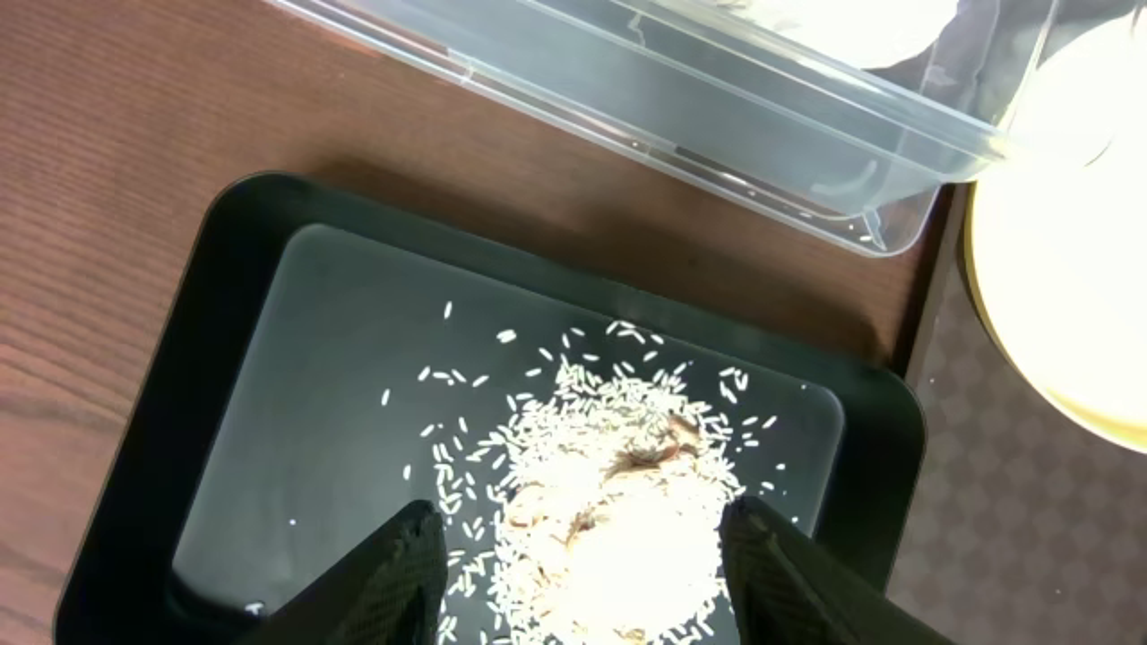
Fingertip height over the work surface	15 cm
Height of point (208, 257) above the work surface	4 cm
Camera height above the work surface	24 cm
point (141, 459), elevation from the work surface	3 cm
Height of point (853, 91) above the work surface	10 cm
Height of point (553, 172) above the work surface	0 cm
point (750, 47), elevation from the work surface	10 cm
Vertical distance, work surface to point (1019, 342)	0 cm
